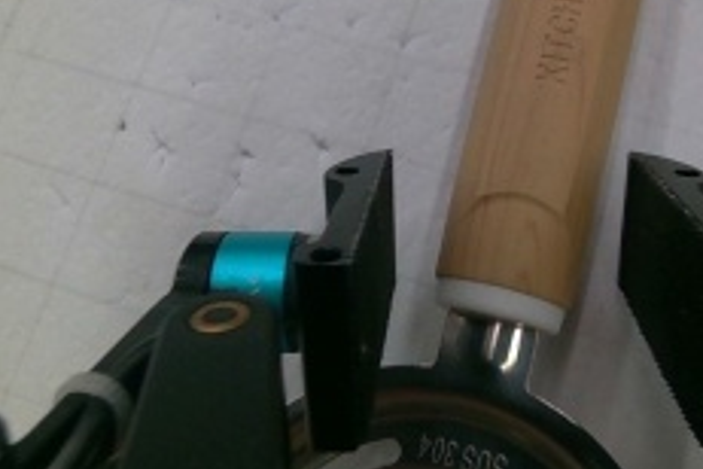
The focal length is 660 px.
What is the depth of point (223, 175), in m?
0.121
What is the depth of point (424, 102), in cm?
12.3
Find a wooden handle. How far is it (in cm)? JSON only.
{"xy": [540, 135], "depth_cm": 10.0}
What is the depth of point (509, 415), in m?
0.095
